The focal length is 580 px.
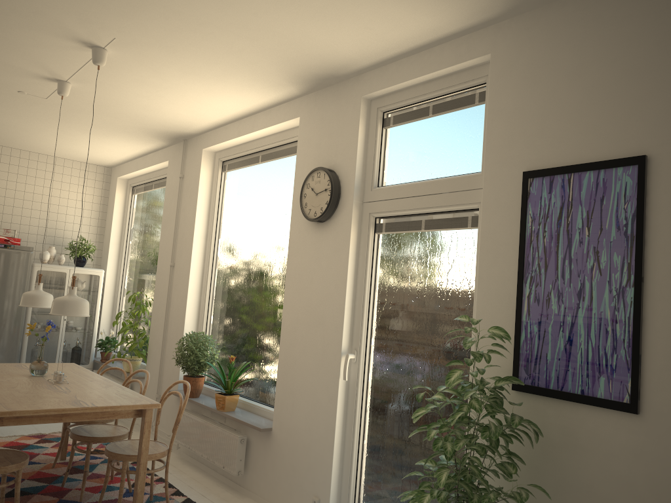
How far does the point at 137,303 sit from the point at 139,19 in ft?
11.3

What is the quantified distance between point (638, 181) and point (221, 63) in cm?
259

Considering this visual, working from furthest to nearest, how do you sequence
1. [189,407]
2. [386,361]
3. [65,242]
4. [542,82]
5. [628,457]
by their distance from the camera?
1. [65,242]
2. [189,407]
3. [386,361]
4. [542,82]
5. [628,457]

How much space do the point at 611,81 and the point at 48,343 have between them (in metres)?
6.22

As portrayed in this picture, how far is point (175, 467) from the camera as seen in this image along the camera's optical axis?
4699 mm

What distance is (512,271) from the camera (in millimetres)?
2697

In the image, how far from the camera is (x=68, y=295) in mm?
3513

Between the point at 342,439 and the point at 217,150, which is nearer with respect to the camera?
the point at 342,439

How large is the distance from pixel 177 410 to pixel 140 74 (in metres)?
2.89

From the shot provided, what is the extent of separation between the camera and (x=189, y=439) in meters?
4.74

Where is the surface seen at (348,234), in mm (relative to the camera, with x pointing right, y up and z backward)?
(80, 78, -3646)

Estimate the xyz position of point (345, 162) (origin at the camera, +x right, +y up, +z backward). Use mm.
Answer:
(66, 550, -3754)

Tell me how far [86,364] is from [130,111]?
3321 millimetres

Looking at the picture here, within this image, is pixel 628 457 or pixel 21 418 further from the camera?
pixel 21 418

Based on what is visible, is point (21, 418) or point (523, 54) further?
point (21, 418)

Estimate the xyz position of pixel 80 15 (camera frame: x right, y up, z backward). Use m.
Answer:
(-1.42, 1.29, -3.23)

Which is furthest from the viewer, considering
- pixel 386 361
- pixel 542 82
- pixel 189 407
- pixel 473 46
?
pixel 189 407

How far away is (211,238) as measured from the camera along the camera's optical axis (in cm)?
539

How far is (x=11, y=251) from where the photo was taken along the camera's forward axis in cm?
623

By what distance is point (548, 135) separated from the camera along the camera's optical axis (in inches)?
104

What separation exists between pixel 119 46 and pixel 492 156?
2.38 metres

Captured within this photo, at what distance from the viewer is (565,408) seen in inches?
95.3

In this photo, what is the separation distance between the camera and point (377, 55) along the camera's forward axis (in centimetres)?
343
